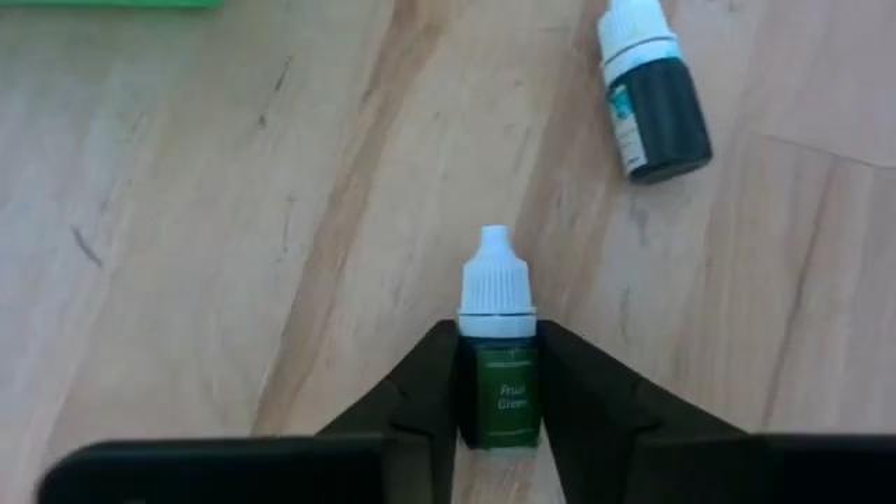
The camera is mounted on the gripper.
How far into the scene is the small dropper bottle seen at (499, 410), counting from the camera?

9.1 cm.

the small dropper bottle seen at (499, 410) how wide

1.6 cm.

